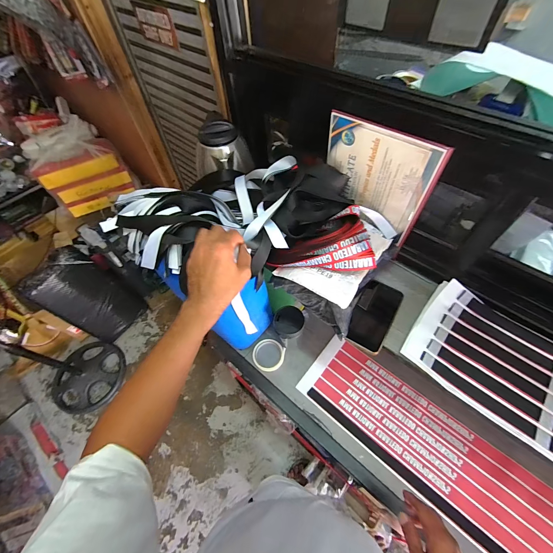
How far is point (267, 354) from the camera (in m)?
0.805
